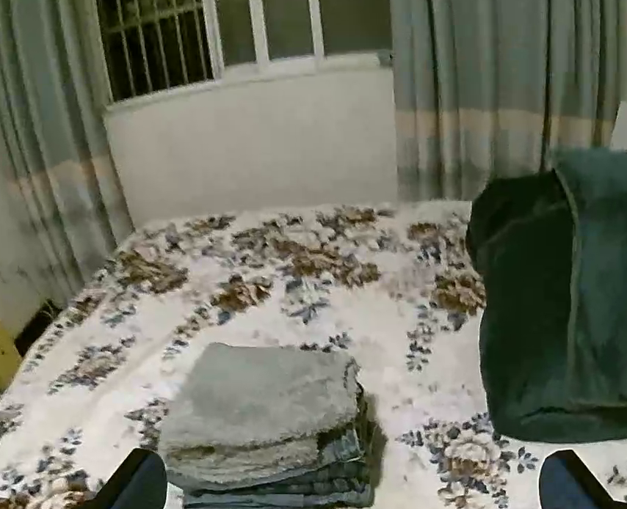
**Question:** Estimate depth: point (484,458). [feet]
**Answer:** Approximately 2.2 feet.

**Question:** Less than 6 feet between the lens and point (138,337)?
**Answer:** Yep.

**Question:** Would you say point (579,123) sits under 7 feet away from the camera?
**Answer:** Yep.

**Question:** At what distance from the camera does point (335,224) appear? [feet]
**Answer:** Depth: 4.7 feet.

